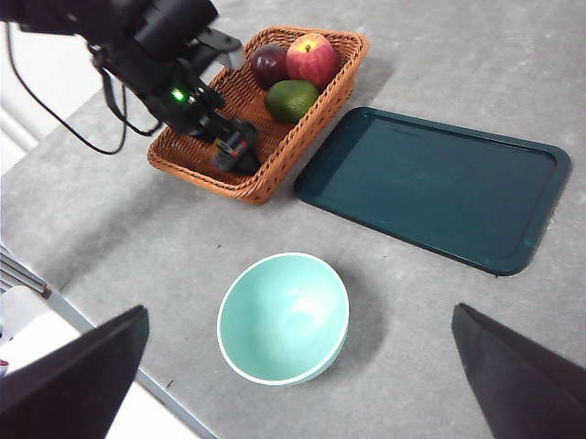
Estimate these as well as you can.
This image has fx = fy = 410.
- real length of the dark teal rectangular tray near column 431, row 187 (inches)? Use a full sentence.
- Tip to tip, the dark teal rectangular tray near column 431, row 187 measures about 10.5 inches.
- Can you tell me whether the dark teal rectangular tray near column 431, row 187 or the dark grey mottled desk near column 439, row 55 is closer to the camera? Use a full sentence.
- Depth-wise, of the dark teal rectangular tray near column 431, row 187 and the dark grey mottled desk near column 439, row 55, the nearer is the dark teal rectangular tray.
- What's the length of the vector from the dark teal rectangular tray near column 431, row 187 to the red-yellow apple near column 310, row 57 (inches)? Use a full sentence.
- The distance of the dark teal rectangular tray near column 431, row 187 from the red-yellow apple near column 310, row 57 is about 9.1 inches.
